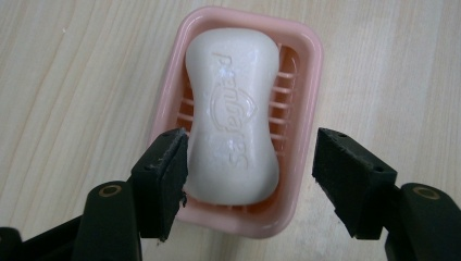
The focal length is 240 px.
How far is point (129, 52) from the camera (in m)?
0.170
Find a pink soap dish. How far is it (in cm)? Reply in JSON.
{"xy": [257, 220], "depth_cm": 12.4}
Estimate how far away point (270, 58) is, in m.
0.121
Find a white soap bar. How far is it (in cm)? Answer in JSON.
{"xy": [233, 53], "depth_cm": 11.7}
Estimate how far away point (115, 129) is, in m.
0.163
